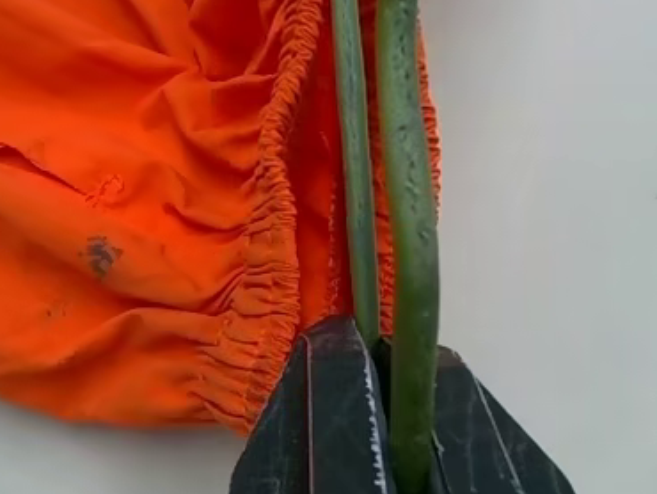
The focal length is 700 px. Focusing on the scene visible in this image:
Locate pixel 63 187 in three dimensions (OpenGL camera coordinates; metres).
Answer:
(-0.057, 0.013, -0.149)

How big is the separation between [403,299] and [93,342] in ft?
0.278

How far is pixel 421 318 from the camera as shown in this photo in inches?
2.51

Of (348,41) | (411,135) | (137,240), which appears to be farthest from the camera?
(137,240)

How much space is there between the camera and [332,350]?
75 mm

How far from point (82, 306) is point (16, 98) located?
0.197 ft

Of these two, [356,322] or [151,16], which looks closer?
[356,322]

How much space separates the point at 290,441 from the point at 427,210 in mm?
25

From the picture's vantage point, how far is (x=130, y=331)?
12.9cm

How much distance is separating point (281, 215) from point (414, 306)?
2.23 inches

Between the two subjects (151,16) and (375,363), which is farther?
(151,16)

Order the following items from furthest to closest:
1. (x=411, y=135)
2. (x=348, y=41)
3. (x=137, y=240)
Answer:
(x=137, y=240) → (x=348, y=41) → (x=411, y=135)

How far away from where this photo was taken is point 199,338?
0.125m

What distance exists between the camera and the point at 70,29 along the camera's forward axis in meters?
0.169

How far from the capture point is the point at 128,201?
0.486ft

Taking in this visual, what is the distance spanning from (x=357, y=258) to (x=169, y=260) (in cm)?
5.9

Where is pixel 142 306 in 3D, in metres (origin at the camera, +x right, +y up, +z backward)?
(-0.036, -0.012, -0.134)

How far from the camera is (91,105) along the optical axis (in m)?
0.166

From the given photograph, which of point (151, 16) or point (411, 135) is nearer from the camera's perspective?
point (411, 135)

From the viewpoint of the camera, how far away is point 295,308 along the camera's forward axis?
11.2 centimetres

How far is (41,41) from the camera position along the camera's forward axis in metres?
0.167

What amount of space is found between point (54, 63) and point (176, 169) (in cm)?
4.3

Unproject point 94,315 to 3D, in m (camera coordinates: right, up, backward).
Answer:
(-0.046, -0.013, -0.135)
